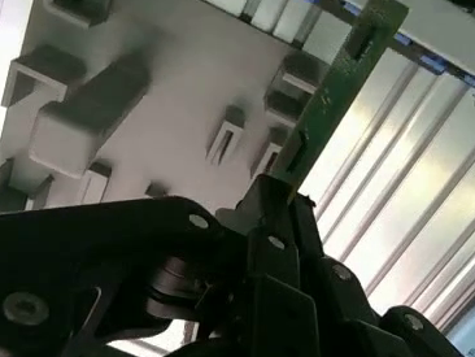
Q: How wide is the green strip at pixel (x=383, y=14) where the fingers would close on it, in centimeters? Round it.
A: 1 centimeter
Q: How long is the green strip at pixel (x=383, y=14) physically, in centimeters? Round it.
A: 6 centimeters
